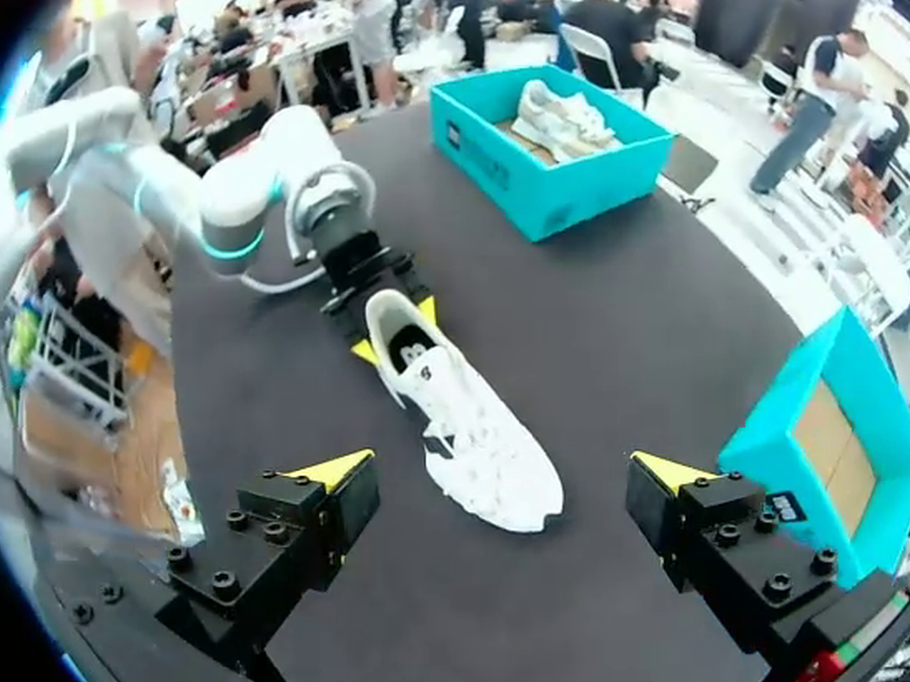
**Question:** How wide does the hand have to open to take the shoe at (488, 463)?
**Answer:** 85 millimetres

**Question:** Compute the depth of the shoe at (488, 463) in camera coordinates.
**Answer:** 307 millimetres

